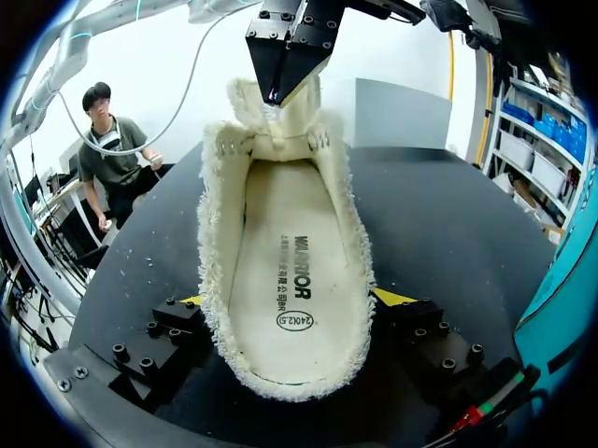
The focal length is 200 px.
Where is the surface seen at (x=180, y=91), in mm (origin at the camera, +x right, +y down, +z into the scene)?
(-941, -1020, 1080)

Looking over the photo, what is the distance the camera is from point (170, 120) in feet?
3.918

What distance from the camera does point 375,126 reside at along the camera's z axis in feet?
1.101

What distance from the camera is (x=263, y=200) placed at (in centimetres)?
14.2

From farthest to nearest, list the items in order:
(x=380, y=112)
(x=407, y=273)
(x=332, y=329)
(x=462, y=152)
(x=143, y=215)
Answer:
(x=462, y=152), (x=380, y=112), (x=143, y=215), (x=407, y=273), (x=332, y=329)

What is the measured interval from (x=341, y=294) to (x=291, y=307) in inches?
1.00

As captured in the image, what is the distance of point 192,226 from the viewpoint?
0.615 ft

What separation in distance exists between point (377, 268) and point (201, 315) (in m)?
0.122

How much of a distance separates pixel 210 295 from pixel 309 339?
4.7 centimetres

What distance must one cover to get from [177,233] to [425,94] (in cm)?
50.8

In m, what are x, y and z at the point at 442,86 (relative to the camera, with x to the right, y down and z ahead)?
(1.031, -0.991, 0.896)

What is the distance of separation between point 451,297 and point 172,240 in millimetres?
256

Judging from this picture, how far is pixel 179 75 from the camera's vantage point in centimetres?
98.6

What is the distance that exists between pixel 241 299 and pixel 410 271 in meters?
0.122

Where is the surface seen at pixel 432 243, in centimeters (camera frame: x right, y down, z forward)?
(12.2, 2.0, 15.4)

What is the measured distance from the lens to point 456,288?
11.3 cm

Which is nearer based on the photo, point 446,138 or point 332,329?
point 332,329

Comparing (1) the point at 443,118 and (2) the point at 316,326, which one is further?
(1) the point at 443,118

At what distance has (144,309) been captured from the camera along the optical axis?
0.354 feet

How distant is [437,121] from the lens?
0.346 meters

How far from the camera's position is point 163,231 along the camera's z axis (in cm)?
18.4

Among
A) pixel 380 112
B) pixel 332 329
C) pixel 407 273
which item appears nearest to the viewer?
pixel 332 329

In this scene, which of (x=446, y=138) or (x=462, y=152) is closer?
(x=446, y=138)
